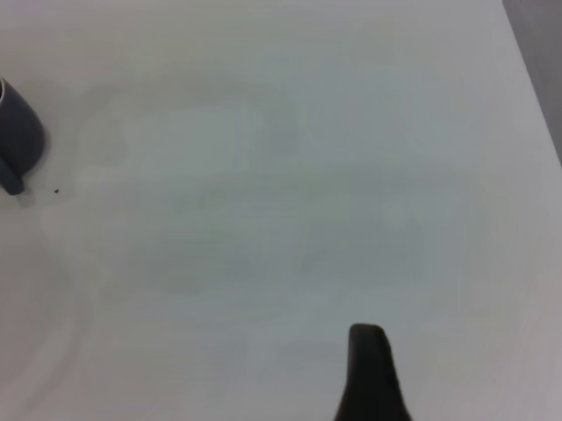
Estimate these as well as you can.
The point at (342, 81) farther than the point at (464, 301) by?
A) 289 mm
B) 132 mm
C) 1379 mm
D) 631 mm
B
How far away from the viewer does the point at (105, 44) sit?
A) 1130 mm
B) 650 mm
B
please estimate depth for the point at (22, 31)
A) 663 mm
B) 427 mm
A
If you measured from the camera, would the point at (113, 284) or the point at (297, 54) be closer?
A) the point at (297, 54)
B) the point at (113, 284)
B
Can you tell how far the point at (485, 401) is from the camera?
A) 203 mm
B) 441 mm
B
